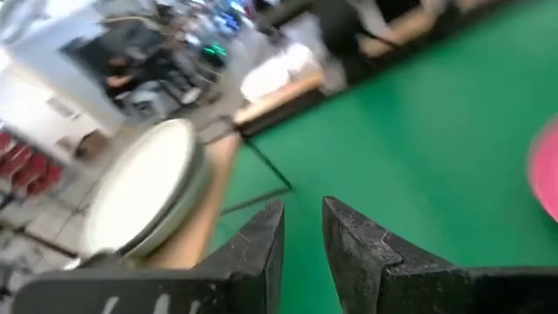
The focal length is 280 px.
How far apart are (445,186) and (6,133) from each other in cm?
721.6

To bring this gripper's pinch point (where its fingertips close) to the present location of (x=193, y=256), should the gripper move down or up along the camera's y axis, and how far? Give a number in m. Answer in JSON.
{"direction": "down", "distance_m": 0.081}

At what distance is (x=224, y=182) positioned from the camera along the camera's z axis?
0.360m

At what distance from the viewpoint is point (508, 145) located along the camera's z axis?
1.050 feet

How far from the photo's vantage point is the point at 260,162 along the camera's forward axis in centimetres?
61.2

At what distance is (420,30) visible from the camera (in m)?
0.531

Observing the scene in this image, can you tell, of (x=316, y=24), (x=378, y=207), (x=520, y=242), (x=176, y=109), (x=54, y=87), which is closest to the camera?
(x=520, y=242)

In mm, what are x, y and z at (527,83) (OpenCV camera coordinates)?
(313, -97, 355)

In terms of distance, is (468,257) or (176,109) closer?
(468,257)

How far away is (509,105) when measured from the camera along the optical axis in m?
0.351

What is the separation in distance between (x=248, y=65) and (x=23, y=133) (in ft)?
15.833

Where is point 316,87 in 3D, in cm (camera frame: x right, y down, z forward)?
(8.2, -16.4, 64.7)

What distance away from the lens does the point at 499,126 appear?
1.122ft

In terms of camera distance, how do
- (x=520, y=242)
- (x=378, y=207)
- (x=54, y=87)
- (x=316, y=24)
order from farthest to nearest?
(x=54, y=87) → (x=316, y=24) → (x=378, y=207) → (x=520, y=242)

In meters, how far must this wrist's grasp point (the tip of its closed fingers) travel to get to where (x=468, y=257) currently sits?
0.253

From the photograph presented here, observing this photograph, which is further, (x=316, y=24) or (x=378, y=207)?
(x=316, y=24)

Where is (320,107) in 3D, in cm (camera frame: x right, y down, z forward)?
(8.4, -11.1, 60.8)

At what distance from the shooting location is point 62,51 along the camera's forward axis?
203.91 inches

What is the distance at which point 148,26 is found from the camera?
397.1cm

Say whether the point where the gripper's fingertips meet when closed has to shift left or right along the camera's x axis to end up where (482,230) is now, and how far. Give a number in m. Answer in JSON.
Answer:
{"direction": "right", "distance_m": 0.194}

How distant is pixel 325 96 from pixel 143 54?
3.926 m

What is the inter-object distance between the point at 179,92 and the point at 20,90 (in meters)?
3.394

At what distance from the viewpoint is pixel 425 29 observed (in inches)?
20.54

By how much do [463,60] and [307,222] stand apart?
357mm

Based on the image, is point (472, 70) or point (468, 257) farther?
point (472, 70)

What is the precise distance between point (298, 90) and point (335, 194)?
13.76 inches

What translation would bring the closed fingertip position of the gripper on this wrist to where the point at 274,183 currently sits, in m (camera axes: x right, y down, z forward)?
(-0.023, 0.027, 0.426)
